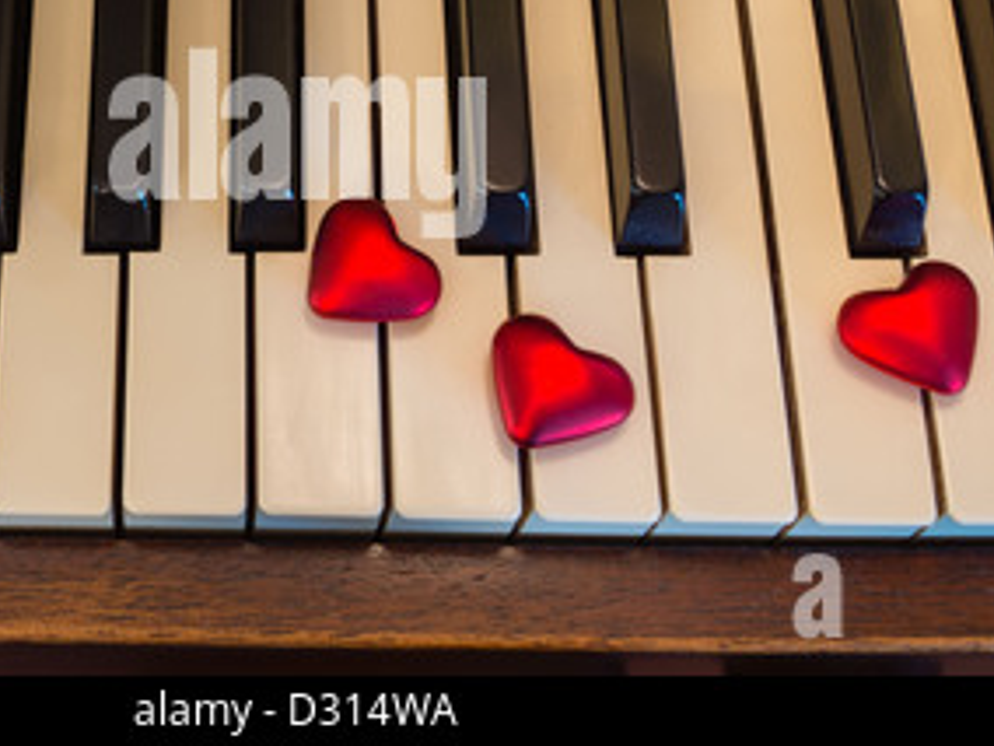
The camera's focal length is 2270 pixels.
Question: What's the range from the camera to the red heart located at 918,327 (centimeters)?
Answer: ~38.4 centimeters

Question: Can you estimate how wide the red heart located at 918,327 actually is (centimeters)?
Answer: ~2.3 centimeters

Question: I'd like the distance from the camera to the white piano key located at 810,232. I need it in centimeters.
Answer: ~40.0 centimeters

